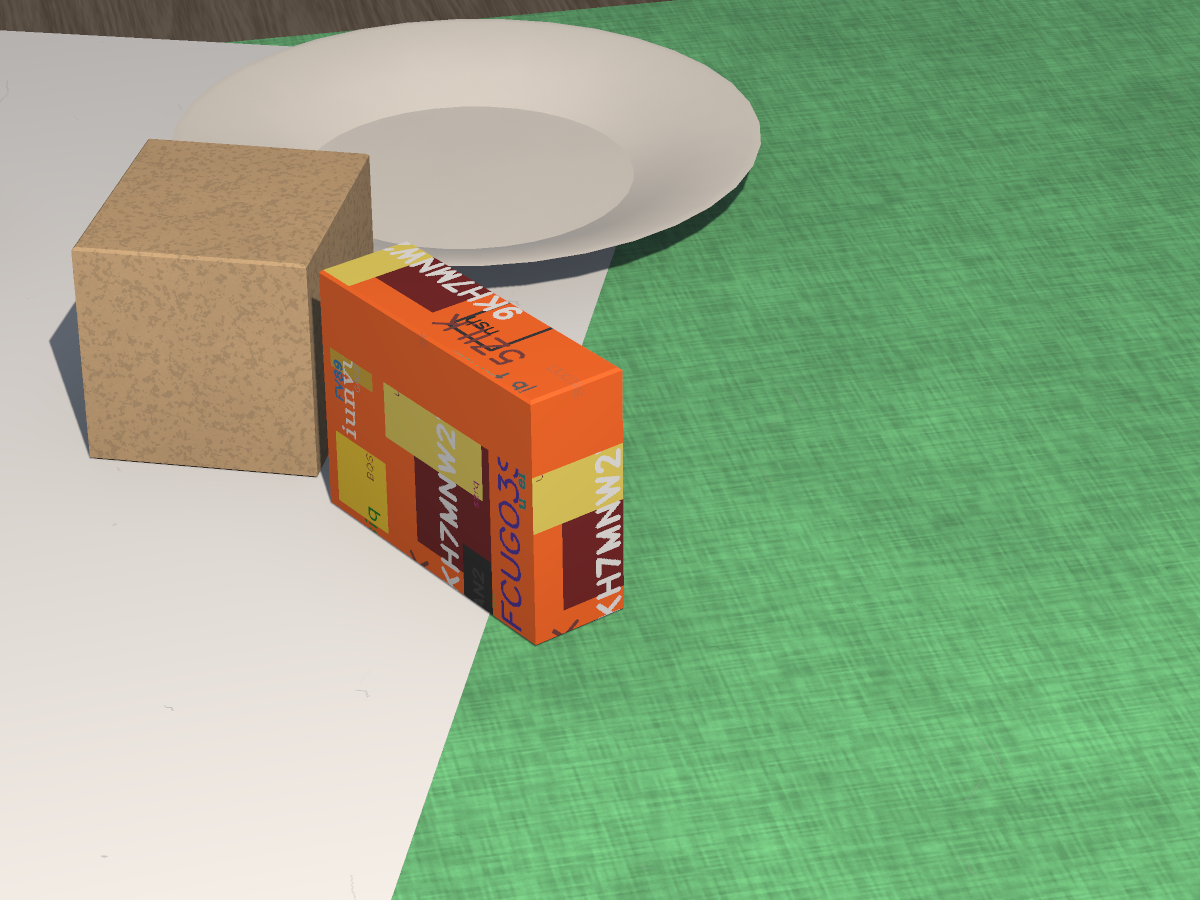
* **range the box at (215, 304) to the plate at (498, 132):** 229 mm
* **depth reading for pixel (68, 224):** 1129 mm
* **measured depth of the plate at (498, 132):** 1177 mm
* **sensor-to-box at (215, 304) distance:** 968 mm
* **distance from pixel (873, 335) to pixel (303, 376):** 183 mm
